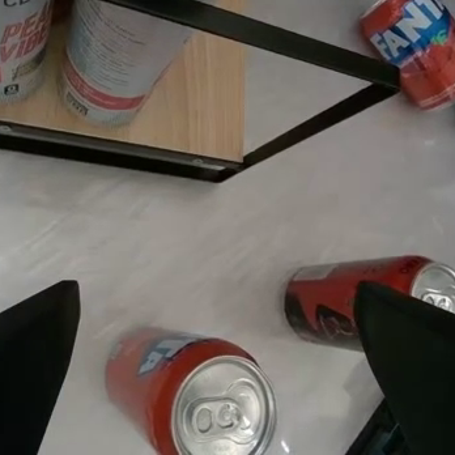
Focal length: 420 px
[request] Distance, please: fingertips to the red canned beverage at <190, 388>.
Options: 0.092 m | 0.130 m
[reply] 0.092 m
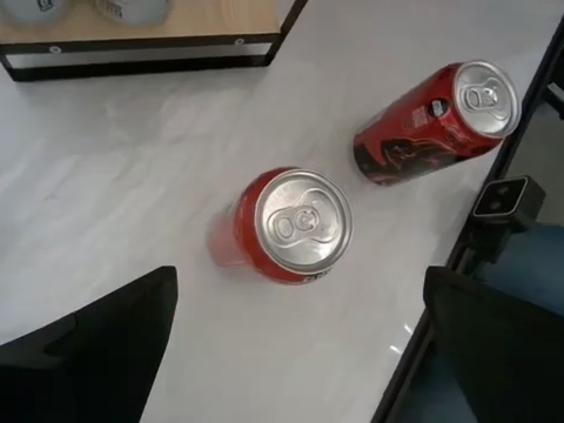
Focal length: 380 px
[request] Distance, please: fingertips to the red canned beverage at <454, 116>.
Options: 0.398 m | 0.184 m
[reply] 0.184 m
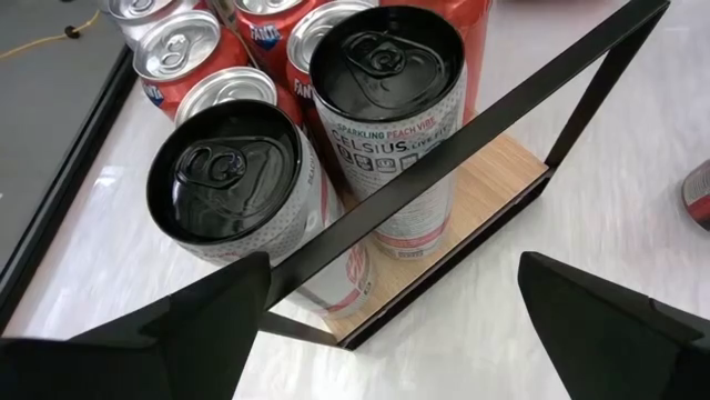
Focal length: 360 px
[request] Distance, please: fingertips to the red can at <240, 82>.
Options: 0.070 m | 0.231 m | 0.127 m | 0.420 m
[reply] 0.127 m
